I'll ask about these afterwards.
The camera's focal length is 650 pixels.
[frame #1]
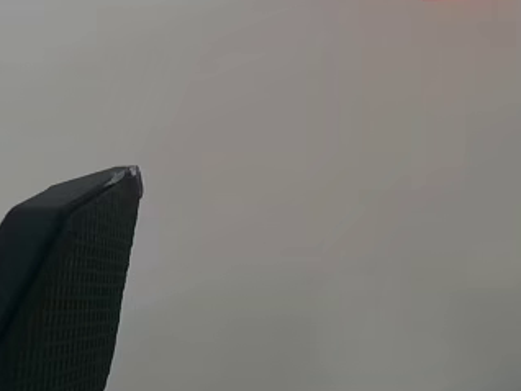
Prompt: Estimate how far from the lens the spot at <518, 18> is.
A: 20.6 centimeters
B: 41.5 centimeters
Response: A

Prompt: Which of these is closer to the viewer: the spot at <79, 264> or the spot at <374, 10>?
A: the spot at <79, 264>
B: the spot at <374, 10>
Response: A

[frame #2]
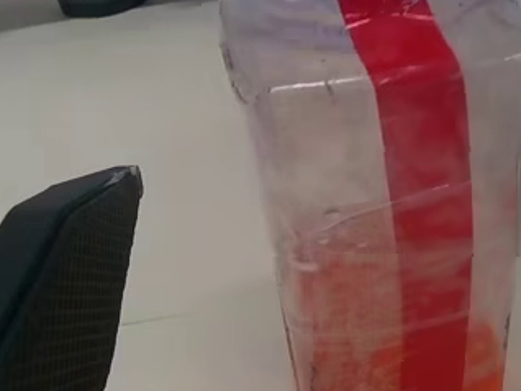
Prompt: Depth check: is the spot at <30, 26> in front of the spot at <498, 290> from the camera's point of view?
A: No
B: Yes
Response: A

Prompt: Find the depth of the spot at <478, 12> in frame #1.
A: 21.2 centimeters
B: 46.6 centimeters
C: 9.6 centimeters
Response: A

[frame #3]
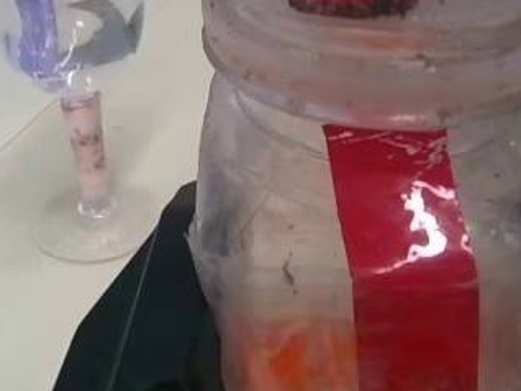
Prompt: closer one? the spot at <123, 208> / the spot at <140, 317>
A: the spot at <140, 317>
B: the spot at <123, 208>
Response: A

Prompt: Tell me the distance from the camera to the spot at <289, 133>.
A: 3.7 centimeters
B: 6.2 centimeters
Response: B

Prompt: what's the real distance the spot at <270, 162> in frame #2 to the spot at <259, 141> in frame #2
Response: 0.3 centimeters

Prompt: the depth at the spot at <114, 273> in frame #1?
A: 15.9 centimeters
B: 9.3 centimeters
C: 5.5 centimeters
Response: B

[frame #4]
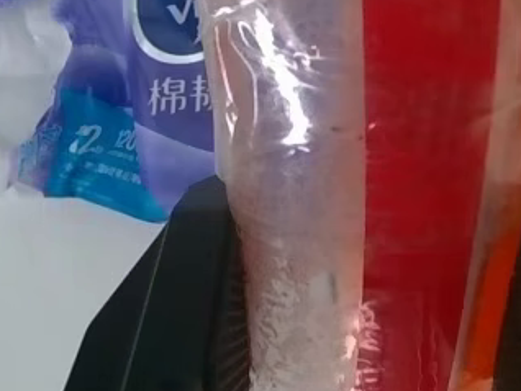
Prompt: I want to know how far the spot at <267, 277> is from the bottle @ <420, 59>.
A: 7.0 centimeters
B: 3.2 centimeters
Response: B

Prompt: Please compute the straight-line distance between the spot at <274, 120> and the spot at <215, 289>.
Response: 1.9 centimeters

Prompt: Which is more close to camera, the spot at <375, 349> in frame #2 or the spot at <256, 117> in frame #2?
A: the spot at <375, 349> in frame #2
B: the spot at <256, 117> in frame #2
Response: B

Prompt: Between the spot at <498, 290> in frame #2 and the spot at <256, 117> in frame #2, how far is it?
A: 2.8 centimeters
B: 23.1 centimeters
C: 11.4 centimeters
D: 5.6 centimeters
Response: D

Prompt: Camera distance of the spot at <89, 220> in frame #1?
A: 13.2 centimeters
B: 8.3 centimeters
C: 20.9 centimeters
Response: B

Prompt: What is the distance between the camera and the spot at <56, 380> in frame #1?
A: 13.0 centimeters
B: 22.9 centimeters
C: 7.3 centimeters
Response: C

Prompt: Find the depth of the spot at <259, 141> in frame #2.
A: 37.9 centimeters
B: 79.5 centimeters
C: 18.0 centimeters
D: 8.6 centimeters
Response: D

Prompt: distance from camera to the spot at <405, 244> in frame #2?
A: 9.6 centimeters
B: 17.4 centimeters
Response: A

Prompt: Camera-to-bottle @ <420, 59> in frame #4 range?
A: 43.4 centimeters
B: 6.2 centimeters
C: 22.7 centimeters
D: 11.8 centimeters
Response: B

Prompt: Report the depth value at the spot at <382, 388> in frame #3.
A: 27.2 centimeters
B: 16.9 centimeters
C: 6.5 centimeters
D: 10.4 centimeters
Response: C

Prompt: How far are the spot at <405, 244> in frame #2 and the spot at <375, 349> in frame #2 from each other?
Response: 2.3 centimeters

